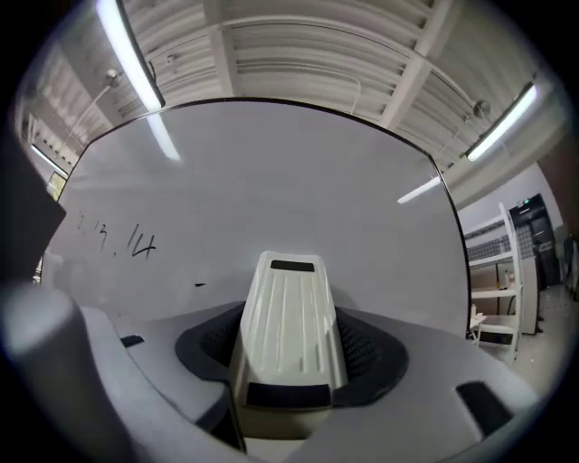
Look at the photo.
I'm trying to tell which is farther from the camera, the surface at (207, 253) or the surface at (179, 166). Answer in a sentence.
Answer: Depth comparison of the surface at (207, 253) and the surface at (179, 166): the farther is the surface at (179, 166).
I'm trying to tell which is farther from the camera, the surface at (373, 190) or the surface at (270, 193). Answer in a sentence.
Answer: Depth comparison of the surface at (373, 190) and the surface at (270, 193): the farther is the surface at (373, 190).
I'm trying to tell which is farther from the camera, the surface at (219, 163) or the surface at (294, 332). Answer in a sentence.
Answer: Depth comparison of the surface at (219, 163) and the surface at (294, 332): the farther is the surface at (219, 163).
camera to the surface at (325, 313) distance pls
I need it in millimetres. Answer in a sentence.
Answer: The estimated depth of the surface at (325, 313) from the camera is 77 mm.
Quick check: how far is the surface at (270, 193) from the surface at (373, 190), in millimetres? Answer in a sentence.
Answer: The direct distance between the surface at (270, 193) and the surface at (373, 190) works out to 130 mm.
